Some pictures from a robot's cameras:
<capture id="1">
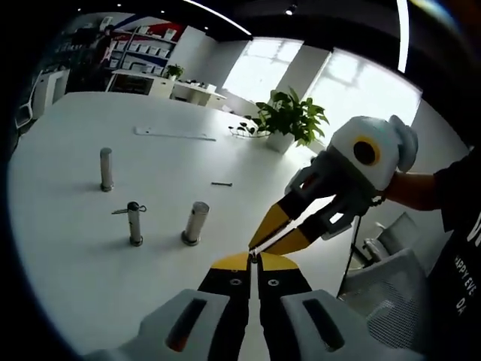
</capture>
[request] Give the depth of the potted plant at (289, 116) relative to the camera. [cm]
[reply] 74
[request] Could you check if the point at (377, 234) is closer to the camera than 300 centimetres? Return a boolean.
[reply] true
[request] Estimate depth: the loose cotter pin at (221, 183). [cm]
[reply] 35
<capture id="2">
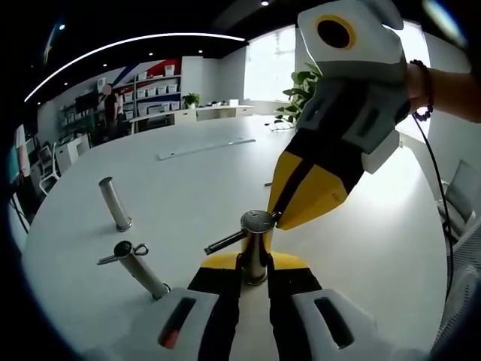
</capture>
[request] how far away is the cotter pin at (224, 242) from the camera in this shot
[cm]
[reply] 8
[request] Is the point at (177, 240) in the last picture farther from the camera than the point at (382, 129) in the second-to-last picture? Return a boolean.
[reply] true
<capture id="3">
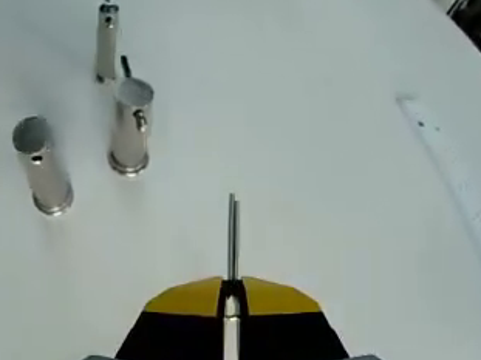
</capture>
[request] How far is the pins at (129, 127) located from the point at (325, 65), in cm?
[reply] 25
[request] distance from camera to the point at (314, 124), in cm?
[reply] 28
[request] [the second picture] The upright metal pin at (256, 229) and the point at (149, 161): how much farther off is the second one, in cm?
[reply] 25
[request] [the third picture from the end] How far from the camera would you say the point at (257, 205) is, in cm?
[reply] 35
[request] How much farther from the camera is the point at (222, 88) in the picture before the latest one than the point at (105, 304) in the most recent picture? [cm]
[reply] 460
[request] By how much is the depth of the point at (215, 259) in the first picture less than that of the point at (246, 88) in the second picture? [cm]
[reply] 364
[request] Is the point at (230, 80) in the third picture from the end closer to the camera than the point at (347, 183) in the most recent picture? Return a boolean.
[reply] false
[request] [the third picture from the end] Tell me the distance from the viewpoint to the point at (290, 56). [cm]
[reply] 253
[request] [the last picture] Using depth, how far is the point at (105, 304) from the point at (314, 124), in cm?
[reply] 22
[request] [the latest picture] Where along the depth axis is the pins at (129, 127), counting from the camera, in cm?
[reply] 16
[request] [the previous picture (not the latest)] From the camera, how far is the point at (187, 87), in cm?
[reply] 421
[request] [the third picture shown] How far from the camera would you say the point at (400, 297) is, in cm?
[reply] 22
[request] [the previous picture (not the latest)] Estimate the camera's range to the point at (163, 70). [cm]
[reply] 359
